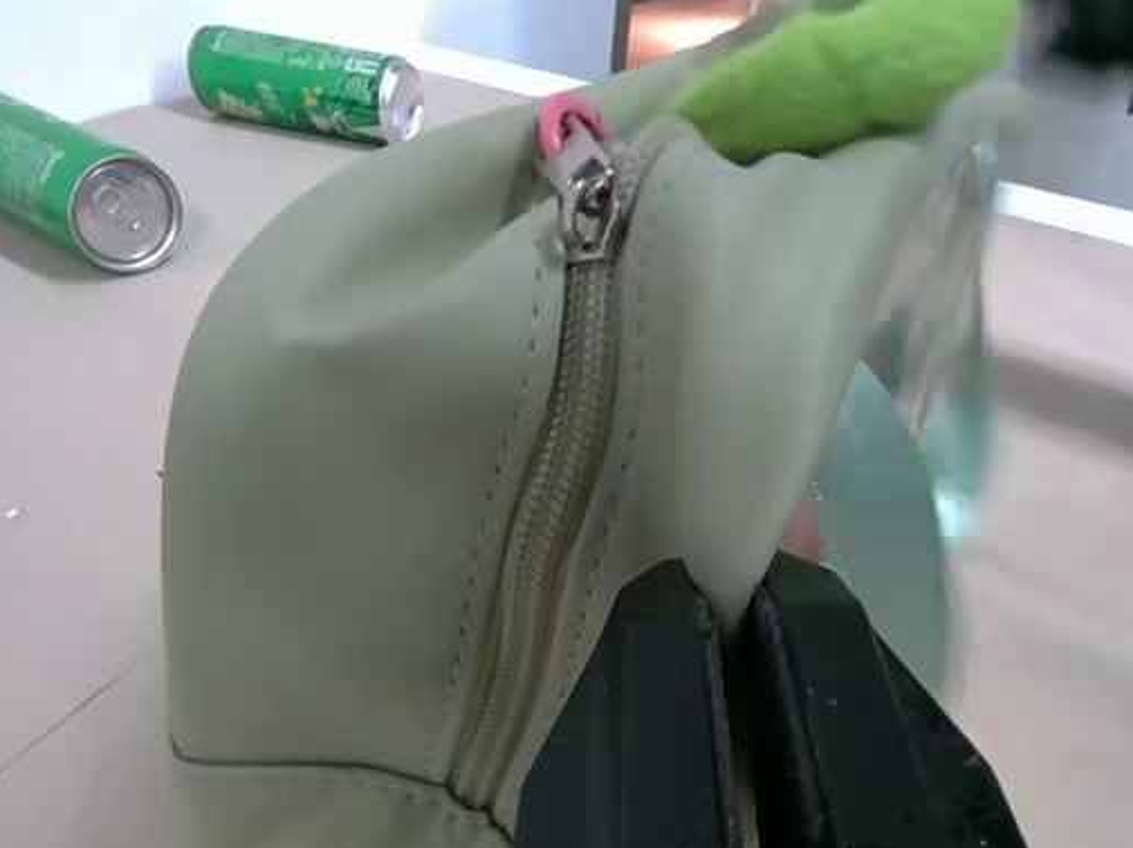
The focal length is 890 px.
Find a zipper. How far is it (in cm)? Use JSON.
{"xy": [597, 171], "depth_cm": 11.0}
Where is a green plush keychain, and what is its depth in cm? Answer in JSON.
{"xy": [826, 81], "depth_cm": 11.5}
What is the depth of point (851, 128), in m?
0.118
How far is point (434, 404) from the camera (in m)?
0.109
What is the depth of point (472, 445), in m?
0.109
